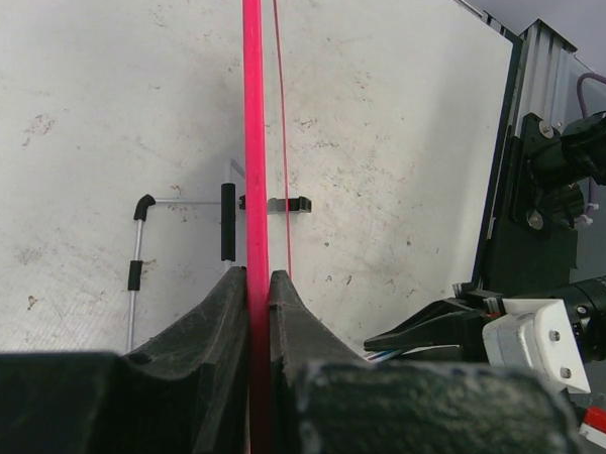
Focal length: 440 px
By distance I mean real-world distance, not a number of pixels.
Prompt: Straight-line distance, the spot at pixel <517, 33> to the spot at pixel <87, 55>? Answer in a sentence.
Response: The estimated distance from the spot at pixel <87, 55> to the spot at pixel <517, 33> is 71.7 centimetres.

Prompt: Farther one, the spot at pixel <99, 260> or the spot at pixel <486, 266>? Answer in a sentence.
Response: Between the spot at pixel <99, 260> and the spot at pixel <486, 266>, the more distant from the lens is the spot at pixel <486, 266>.

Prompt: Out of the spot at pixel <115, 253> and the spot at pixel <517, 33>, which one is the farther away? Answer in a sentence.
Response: When the spot at pixel <115, 253> and the spot at pixel <517, 33> are compared by camera distance, the farther is the spot at pixel <517, 33>.

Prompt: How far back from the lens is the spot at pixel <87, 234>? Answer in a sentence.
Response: The camera is separated from the spot at pixel <87, 234> by 36.9 centimetres.

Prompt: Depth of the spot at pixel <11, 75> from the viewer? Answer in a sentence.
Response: Looking through the camera, the spot at pixel <11, 75> is about 37.6 centimetres away.

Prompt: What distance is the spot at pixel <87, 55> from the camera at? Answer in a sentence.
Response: The camera sees the spot at pixel <87, 55> at a depth of 41.3 centimetres.

